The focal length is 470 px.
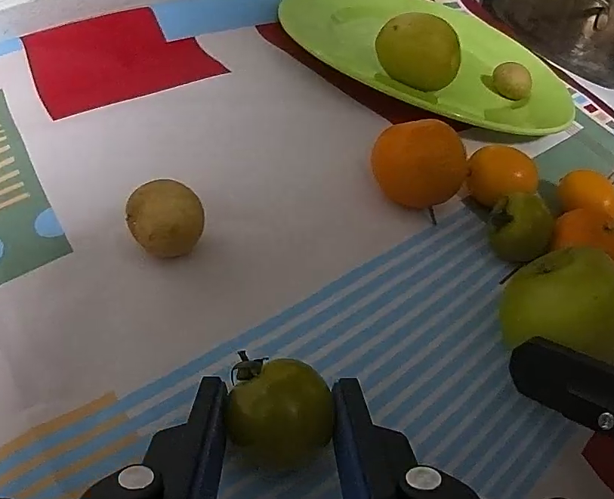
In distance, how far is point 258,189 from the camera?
190 millimetres

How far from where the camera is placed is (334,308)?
0.157 m

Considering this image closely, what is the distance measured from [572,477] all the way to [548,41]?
433 mm

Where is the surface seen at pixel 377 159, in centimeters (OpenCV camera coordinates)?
(2.9, -3.6, 18.5)

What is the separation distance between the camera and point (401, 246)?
0.599ft

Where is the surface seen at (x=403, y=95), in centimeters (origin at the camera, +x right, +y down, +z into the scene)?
(5.0, -7.9, 22.7)

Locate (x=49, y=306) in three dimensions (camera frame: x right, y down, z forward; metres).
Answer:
(-0.085, 0.018, 0.136)

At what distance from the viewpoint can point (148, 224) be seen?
0.144 m

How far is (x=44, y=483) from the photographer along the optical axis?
99 mm

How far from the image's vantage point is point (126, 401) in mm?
121

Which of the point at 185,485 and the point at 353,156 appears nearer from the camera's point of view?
the point at 185,485

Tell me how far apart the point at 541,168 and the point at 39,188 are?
26.5cm

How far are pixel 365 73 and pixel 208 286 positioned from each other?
0.511ft

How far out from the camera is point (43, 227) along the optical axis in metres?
0.156

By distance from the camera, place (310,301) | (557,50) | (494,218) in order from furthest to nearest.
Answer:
(557,50), (494,218), (310,301)

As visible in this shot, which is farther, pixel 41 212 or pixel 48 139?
pixel 48 139

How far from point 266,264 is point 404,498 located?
0.105 metres

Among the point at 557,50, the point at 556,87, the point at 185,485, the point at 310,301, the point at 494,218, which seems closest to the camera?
the point at 185,485

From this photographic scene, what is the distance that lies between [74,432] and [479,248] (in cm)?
16.9

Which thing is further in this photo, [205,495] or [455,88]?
[455,88]

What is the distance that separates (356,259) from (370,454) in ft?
0.315

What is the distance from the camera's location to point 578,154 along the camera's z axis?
27.6cm

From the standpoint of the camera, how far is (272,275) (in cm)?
16.1
